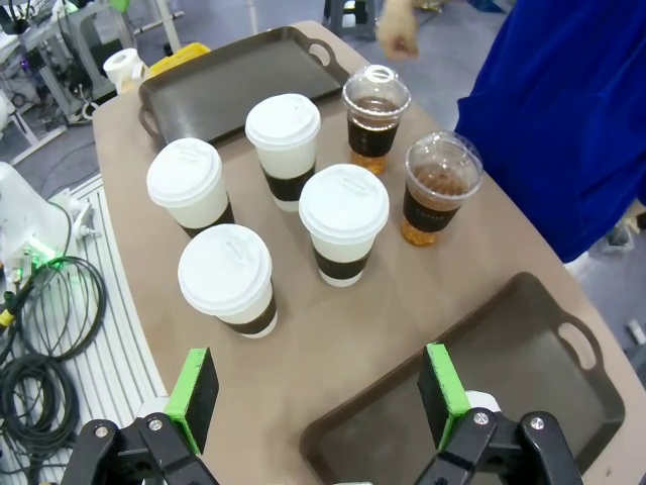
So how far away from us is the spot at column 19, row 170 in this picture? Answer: 181.5 cm
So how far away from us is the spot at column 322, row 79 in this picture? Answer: 68.8 cm
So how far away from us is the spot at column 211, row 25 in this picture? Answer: 240.8 cm
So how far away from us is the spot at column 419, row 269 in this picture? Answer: 49.8 cm
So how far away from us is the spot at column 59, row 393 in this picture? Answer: 53.6 cm
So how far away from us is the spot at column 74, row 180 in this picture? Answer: 174.0 cm
